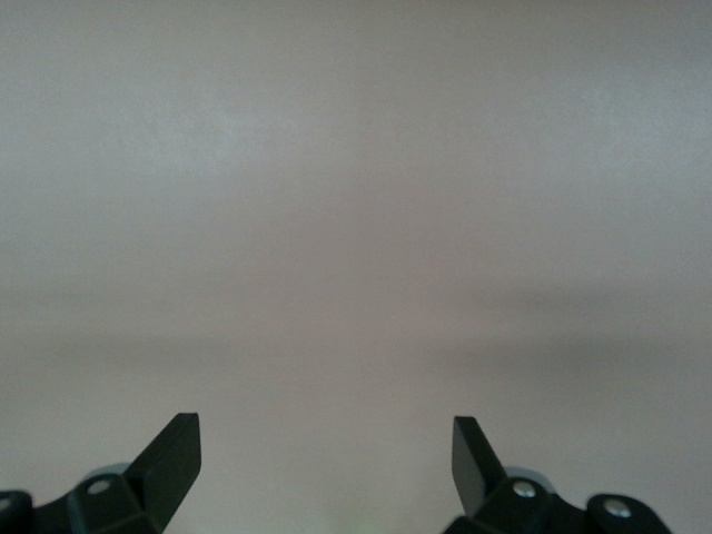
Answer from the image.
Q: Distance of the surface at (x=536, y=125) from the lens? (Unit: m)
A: 0.532 meters
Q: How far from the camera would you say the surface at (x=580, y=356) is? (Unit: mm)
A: 581 millimeters
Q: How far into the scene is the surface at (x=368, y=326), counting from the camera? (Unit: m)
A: 0.591 meters
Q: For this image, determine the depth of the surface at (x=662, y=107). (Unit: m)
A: 0.520 meters
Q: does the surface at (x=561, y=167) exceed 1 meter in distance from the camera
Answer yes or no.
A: no
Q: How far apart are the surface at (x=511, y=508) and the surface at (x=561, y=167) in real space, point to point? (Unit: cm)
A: 52.7 centimeters
